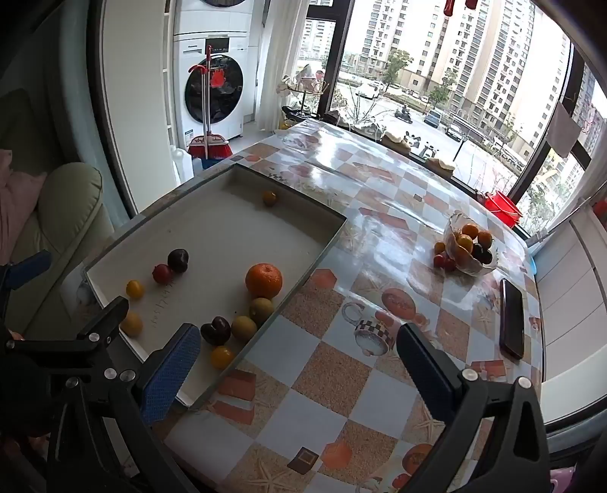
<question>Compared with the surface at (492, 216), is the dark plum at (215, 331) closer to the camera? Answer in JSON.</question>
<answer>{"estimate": true}</answer>
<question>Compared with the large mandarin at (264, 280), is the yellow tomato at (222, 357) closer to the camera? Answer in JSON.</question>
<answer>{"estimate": true}</answer>
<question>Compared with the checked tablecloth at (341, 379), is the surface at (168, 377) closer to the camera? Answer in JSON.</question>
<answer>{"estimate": true}</answer>
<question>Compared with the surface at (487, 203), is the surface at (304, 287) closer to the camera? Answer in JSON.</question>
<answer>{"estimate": true}</answer>
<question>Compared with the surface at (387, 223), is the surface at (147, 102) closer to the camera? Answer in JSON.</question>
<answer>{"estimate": false}</answer>
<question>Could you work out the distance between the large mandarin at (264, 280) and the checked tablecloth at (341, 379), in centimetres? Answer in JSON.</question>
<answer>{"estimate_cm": 12.8}</answer>
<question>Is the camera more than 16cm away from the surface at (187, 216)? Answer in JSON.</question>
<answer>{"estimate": true}</answer>
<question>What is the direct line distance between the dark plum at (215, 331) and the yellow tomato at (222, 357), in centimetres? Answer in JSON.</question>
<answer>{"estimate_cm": 2.6}</answer>
